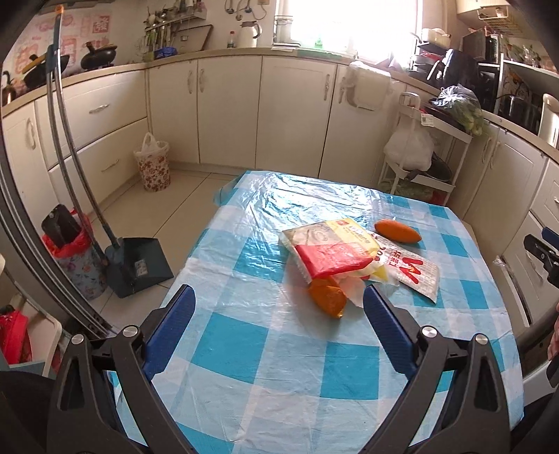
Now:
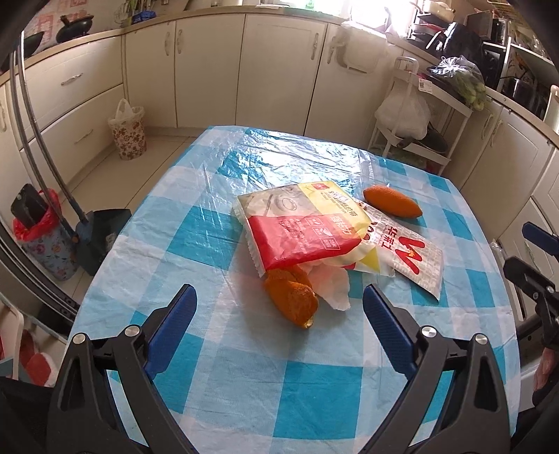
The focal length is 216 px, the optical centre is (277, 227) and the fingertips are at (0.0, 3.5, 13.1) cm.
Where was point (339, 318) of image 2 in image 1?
[360, 313]
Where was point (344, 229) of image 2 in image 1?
[361, 252]
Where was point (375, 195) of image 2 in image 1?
[383, 227]
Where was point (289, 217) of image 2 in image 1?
[323, 245]
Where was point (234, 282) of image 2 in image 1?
[287, 290]
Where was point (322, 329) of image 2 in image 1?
[349, 320]
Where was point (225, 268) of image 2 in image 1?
[279, 281]
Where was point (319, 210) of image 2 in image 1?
[342, 240]
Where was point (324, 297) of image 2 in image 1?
[350, 297]
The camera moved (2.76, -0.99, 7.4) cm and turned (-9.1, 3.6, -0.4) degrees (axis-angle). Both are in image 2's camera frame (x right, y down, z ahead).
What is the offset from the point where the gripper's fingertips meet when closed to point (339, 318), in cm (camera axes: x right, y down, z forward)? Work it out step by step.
In image 1: (360, 313)
Lens distortion: too large to triangulate
Depth ≈ 14.7 cm
Right of the camera ≈ 4.6 cm
Down from the camera ≈ 6.9 cm
From the fingertips = (right, down, depth) - fingertips = (4.6, 6.9, 14.7) - (0.0, 3.5, 13.1) = (4.6, 3.4, 1.6) cm
Would the fingertips close on that exact spot? no
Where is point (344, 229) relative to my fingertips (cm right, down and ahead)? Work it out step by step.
In image 1: (361, 252)
Lens distortion: too large to triangulate
Depth ≈ 16.2 cm
Right of the camera = (x - centre x) * depth / focal length = (344 - 277) * 16.2 / 216 = 5.0 cm
Down from the camera = (y - centre y) * depth / focal length = (229 - 227) * 16.2 / 216 = 0.1 cm
From the fingertips = (right, down, depth) - fingertips = (5.0, 0.1, 16.2) - (0.0, 3.5, 13.1) = (5.0, -3.4, 3.1) cm
Would the fingertips close on that exact spot? no
